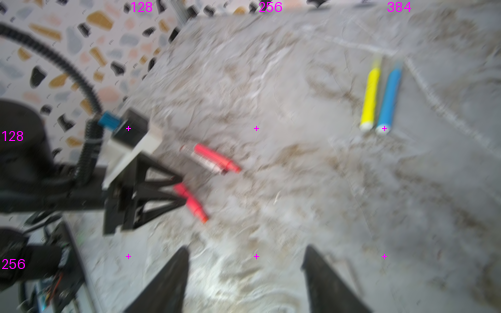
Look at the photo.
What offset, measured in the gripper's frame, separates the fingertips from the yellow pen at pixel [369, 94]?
Right: 18.6 centimeters; up: 4.5 centimeters; forward: 20.7 centimeters.
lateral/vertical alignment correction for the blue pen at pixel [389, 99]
Right: 20.3 centimeters; up: 4.1 centimeters.
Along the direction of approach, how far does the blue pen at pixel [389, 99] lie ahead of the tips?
18.9 centimeters.
